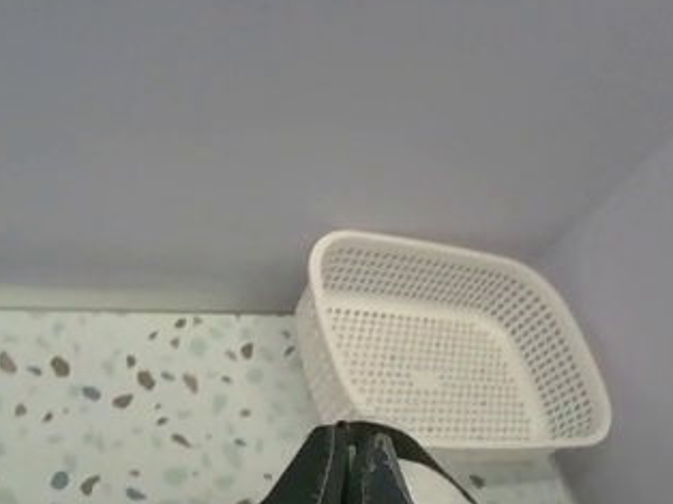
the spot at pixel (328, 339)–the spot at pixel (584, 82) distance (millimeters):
332
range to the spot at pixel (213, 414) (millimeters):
727
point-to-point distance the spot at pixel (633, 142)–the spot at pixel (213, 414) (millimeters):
515
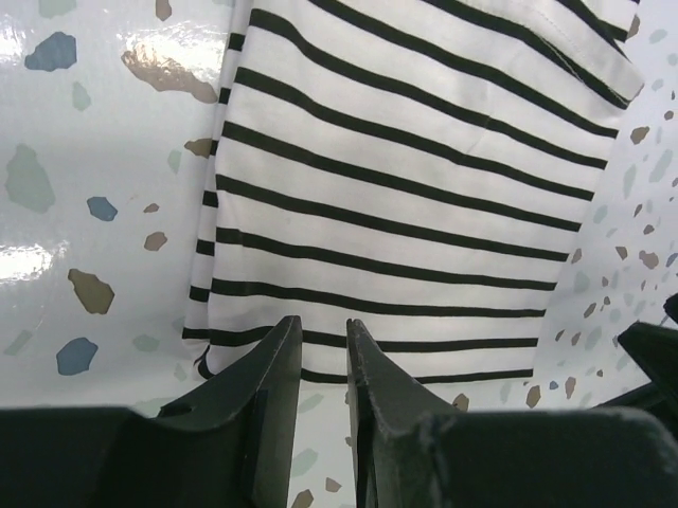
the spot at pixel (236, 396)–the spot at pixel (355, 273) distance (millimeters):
115
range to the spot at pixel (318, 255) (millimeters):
180
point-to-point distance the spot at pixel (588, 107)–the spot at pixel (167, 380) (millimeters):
256
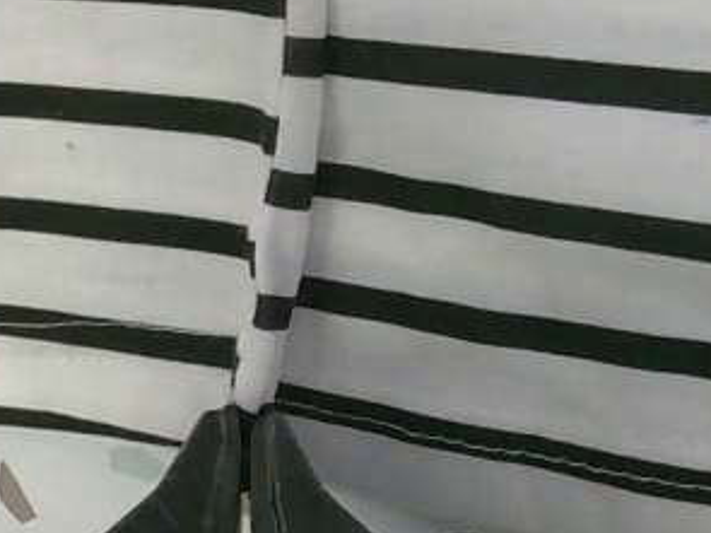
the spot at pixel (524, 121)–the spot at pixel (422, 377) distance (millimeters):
42
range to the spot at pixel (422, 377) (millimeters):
150
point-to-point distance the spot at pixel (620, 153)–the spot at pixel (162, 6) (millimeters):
69
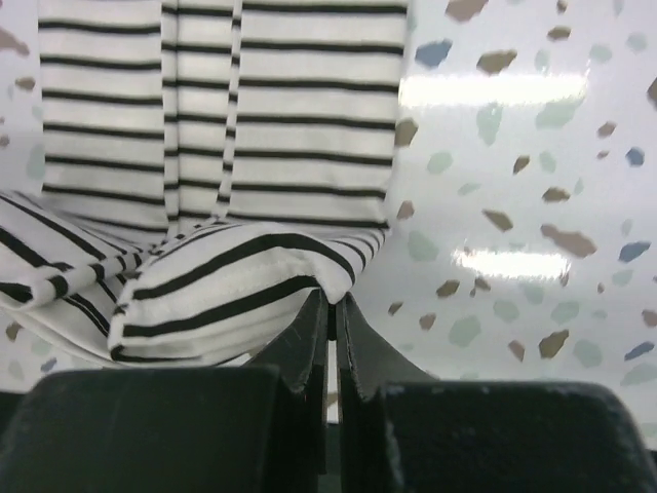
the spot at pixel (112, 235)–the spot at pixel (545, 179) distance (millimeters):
254
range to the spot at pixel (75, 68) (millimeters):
234
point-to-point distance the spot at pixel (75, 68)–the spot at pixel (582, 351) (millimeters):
337
